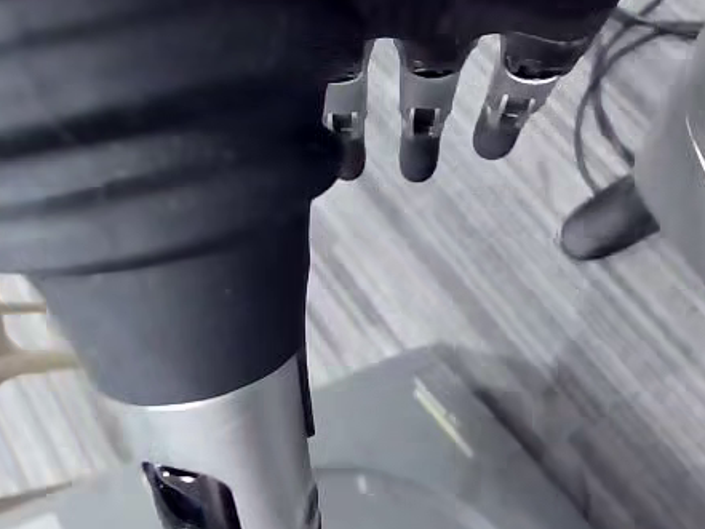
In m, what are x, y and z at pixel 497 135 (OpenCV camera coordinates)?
(0.052, -0.047, 0.177)

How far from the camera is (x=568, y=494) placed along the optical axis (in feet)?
2.062

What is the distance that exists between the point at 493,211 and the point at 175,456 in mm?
655

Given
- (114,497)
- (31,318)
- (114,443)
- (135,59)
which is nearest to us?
(135,59)

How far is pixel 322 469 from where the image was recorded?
0.372 meters

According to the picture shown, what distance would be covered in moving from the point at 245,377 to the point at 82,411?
106.5cm

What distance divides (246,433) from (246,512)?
0.013m

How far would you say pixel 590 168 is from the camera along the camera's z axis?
0.612 metres

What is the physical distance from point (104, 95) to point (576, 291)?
2.139 ft

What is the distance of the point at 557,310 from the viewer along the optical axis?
631mm

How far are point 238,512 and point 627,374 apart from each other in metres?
0.638

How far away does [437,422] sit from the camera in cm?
52.3

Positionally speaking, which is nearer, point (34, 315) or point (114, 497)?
point (114, 497)

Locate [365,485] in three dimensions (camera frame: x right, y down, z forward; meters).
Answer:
(0.010, 0.180, 0.388)

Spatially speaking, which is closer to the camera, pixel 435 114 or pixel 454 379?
pixel 435 114

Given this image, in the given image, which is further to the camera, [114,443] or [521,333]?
[114,443]

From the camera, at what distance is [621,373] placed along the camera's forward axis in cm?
59.5

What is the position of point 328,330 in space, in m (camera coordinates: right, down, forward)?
(-0.041, 0.111, 0.814)

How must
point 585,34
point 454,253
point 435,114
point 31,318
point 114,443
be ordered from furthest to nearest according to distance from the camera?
point 114,443 > point 454,253 > point 31,318 > point 435,114 > point 585,34

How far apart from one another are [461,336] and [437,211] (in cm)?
18.4

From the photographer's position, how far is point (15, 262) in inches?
2.09

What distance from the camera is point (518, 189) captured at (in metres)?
0.656

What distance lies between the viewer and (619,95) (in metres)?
0.597
